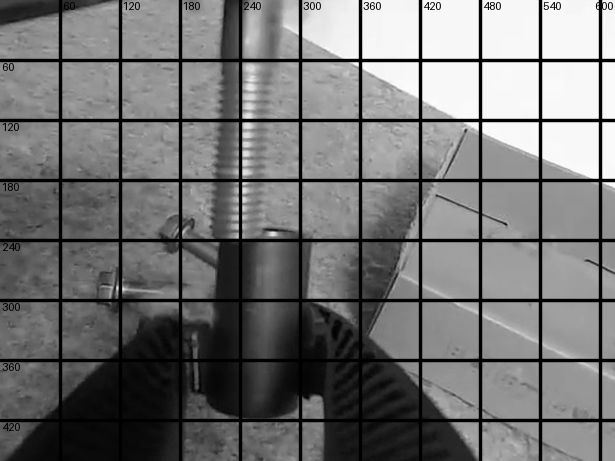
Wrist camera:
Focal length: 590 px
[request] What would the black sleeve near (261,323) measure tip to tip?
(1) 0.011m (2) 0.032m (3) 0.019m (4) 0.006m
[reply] 2
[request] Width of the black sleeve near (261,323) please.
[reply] 0.019m
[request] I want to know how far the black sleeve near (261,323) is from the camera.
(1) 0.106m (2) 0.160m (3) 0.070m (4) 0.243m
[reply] 1
